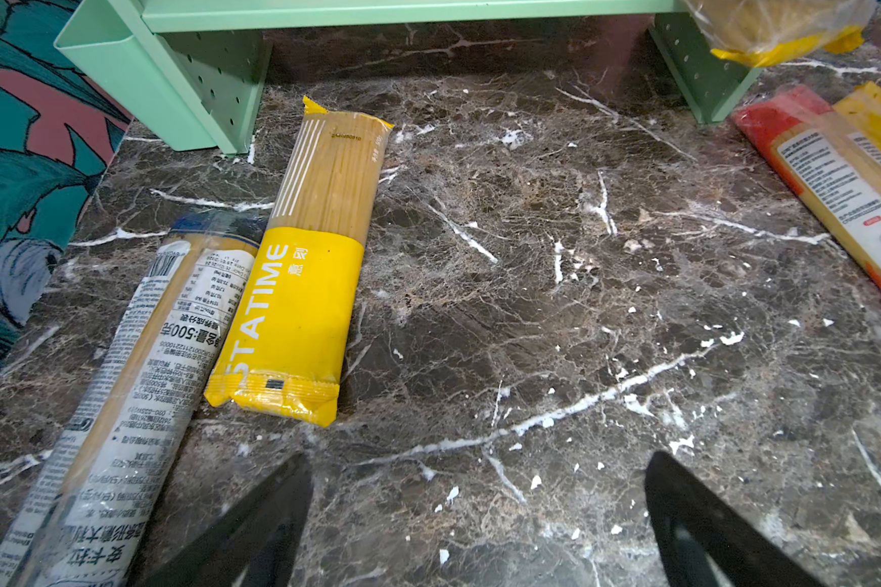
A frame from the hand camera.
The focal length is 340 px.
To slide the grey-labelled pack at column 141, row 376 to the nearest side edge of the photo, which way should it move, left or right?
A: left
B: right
A
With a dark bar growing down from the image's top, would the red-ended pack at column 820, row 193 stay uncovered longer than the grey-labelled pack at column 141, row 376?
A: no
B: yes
A
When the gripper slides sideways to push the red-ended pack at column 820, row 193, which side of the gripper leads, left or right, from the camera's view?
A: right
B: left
A
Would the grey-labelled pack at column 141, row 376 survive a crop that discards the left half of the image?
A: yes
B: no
B
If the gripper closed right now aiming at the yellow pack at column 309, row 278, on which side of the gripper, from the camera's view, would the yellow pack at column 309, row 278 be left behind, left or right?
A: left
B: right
A
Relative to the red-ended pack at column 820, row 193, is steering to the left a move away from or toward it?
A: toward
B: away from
B
